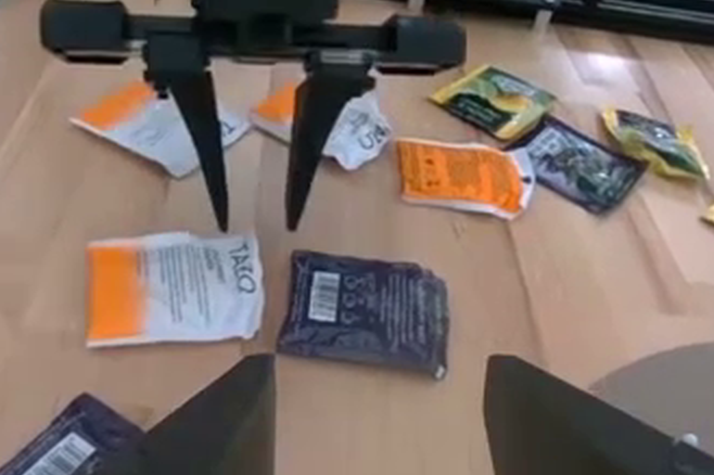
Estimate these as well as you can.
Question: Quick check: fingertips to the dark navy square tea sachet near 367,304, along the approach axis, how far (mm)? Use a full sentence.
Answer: Only counting the approach direction, the dark navy square tea sachet near 367,304 is forward of the fingertip plane by 200 millimetres.

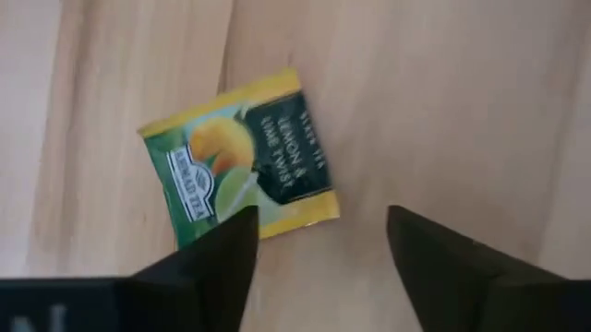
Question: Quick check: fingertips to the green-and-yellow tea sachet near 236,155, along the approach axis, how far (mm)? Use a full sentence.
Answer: Only counting the approach direction, the green-and-yellow tea sachet near 236,155 is forward of the fingertip plane by 26 millimetres.

